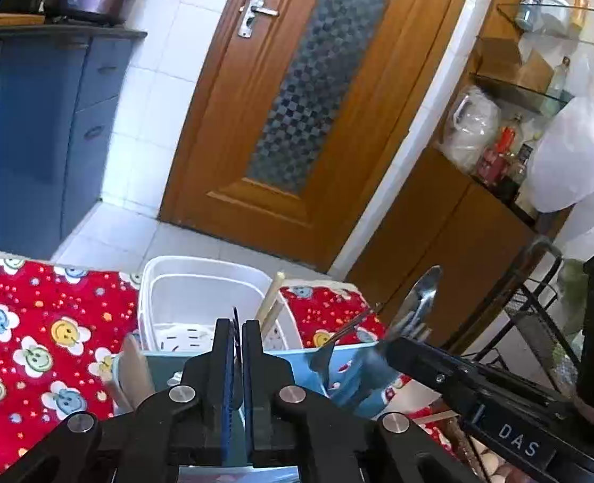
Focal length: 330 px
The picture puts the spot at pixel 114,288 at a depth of 308 millimetres.
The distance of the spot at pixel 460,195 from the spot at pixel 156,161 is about 1177 millimetres.
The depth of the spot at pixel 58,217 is 889 millimetres.
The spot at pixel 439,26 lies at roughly 1075 millimetres from the camera.
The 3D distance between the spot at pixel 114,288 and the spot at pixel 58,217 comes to 843 millimetres.
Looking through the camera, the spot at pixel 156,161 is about 1269 millimetres away.
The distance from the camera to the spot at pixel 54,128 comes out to 656 millimetres.
